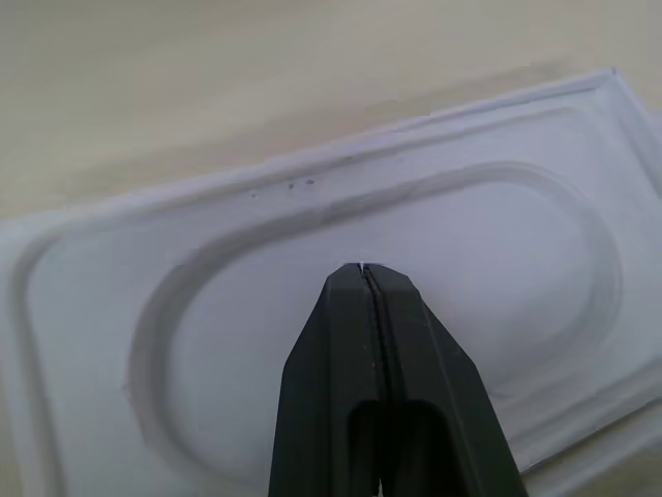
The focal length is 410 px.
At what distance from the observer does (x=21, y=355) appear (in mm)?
83

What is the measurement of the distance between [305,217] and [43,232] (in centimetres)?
6.0

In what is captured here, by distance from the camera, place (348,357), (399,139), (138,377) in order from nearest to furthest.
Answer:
(348,357)
(138,377)
(399,139)

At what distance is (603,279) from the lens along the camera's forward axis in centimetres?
11.1

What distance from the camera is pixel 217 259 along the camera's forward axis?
96 millimetres

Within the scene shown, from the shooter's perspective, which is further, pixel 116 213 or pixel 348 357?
pixel 116 213

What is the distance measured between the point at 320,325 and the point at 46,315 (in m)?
0.06

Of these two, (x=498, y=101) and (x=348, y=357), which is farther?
(x=498, y=101)

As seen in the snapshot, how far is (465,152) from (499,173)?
12 mm

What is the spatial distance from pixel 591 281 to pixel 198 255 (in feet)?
0.34

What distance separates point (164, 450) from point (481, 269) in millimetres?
85

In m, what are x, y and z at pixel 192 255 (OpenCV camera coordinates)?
(-0.031, 0.002, 0.095)

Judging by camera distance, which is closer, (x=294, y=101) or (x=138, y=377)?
(x=138, y=377)

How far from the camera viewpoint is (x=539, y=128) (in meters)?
0.12

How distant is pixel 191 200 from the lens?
99 millimetres

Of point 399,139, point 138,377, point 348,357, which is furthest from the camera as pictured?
point 399,139

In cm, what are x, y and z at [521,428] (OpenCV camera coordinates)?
(4.6, 4.2, 9.4)

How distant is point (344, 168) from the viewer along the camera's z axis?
4.25 inches

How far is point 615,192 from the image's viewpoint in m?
0.12

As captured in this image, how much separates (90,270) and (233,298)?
3.2 cm

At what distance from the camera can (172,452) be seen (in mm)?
82

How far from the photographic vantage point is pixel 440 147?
11.6 cm

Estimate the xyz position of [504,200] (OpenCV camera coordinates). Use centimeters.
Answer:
(5.1, -1.4, 11.6)
